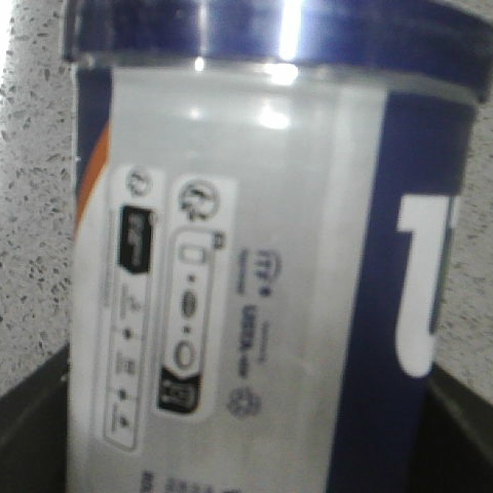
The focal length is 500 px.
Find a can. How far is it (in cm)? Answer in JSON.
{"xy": [248, 236], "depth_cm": 7.1}
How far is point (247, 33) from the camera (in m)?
0.07
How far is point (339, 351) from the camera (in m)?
0.08
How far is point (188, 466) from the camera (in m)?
0.08
